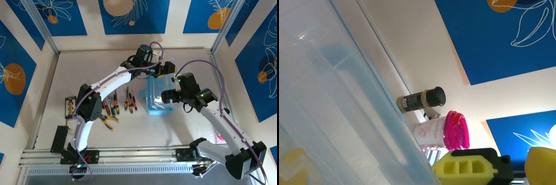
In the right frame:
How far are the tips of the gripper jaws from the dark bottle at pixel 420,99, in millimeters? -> Something like 363 mm.
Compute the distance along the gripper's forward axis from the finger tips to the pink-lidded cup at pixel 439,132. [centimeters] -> 29.9 cm.
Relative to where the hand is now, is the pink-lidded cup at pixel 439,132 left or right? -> Easy: right.
